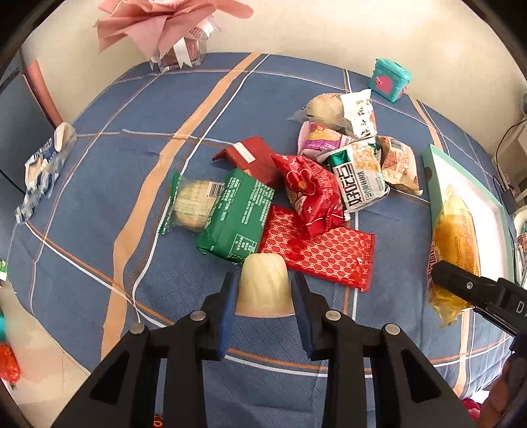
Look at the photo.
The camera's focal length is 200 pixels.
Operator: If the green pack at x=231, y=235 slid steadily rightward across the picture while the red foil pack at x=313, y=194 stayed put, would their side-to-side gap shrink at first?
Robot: yes
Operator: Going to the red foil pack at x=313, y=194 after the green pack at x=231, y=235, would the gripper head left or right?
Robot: right
